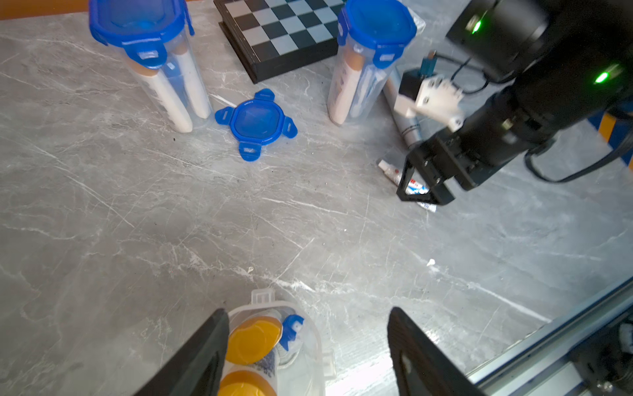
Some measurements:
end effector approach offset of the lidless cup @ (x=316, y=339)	3.6 inches
